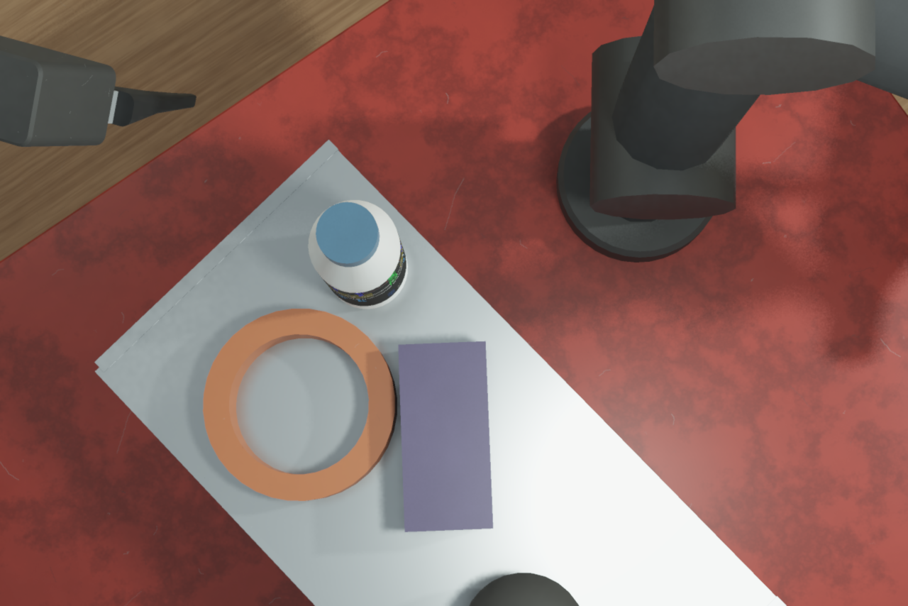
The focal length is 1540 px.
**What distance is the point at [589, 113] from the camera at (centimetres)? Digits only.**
116.3

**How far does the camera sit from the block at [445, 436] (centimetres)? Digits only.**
82.0

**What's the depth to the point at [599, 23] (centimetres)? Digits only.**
120.4

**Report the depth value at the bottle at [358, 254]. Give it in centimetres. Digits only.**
74.1

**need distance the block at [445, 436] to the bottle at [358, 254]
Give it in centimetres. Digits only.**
12.9

